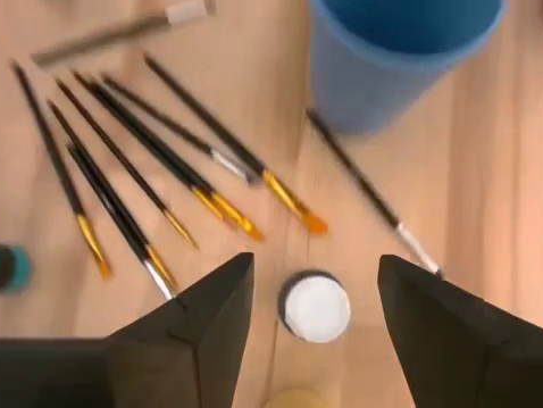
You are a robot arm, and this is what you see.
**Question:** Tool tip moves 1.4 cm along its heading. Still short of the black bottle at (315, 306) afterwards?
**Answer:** yes

